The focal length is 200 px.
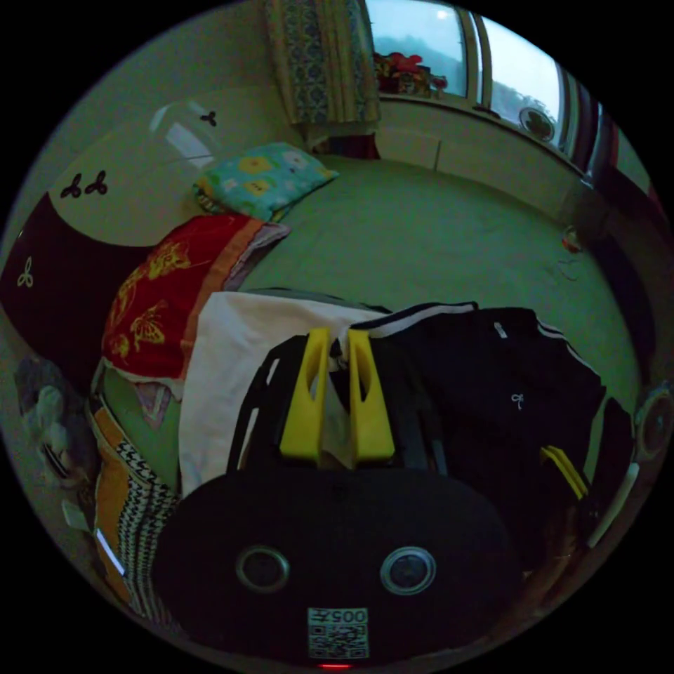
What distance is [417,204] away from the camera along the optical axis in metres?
0.70

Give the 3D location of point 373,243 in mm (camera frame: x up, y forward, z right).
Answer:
(318, 579, 104)

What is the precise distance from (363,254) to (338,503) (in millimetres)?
606

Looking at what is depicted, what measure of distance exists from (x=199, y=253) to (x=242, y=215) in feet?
0.74

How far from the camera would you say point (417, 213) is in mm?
667

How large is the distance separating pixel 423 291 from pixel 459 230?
0.41 meters

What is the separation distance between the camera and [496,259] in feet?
1.77

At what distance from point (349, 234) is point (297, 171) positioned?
49.1cm

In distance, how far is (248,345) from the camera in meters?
0.26

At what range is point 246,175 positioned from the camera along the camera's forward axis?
0.56 metres

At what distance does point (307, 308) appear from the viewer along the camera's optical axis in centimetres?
26.7

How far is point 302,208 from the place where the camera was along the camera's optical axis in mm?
723

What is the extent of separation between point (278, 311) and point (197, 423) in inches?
7.52

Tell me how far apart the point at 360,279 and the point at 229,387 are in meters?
0.41

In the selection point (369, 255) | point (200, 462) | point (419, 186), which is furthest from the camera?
point (419, 186)

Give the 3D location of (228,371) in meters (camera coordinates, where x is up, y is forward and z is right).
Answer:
(-0.037, 0.239, -0.152)

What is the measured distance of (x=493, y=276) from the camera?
503 mm

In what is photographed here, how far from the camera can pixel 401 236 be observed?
23.23 inches

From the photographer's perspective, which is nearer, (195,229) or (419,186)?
(195,229)

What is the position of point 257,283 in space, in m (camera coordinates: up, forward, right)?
(0.177, 0.531, -0.244)

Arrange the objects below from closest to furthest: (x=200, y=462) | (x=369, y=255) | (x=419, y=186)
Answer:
1. (x=200, y=462)
2. (x=369, y=255)
3. (x=419, y=186)

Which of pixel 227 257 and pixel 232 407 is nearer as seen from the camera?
pixel 232 407

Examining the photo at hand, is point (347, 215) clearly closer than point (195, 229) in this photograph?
No
